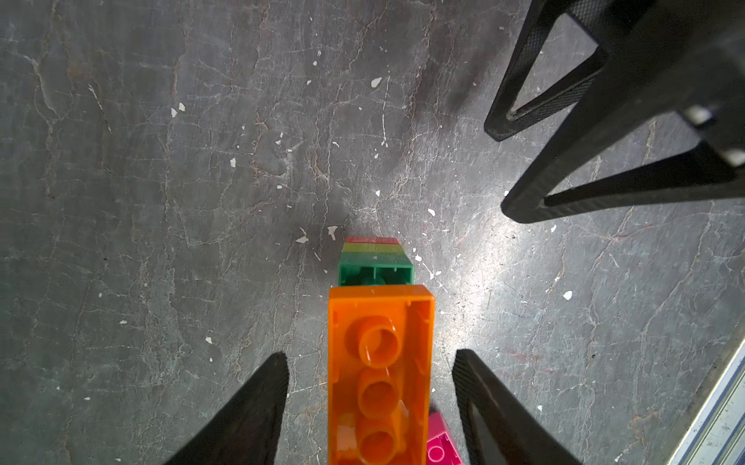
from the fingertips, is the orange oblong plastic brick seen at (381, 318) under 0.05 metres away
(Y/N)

Y

